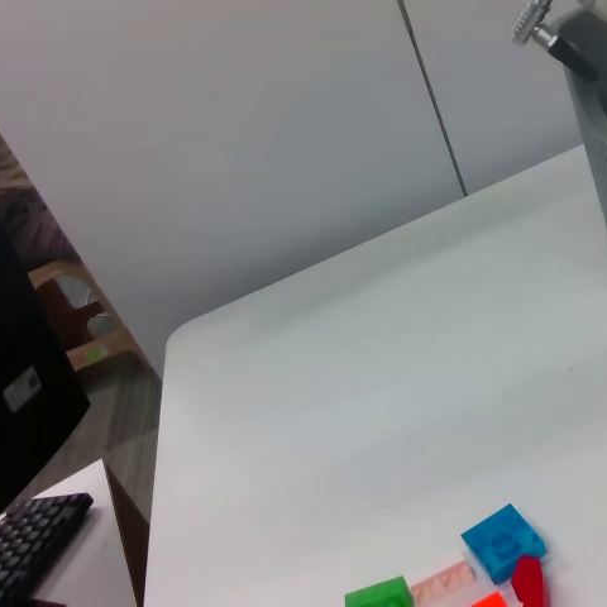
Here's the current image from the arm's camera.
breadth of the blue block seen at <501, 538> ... 0.03 metres
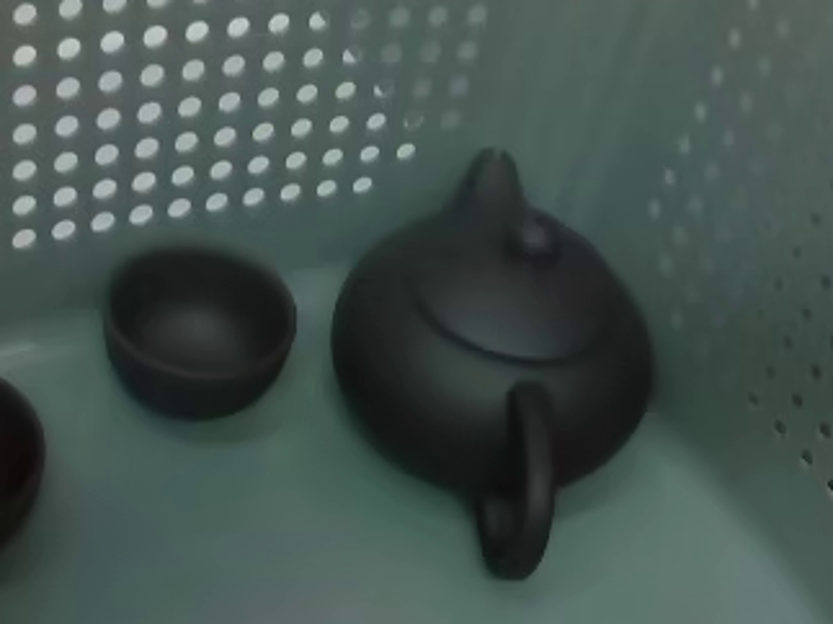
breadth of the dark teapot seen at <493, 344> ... 0.08 metres
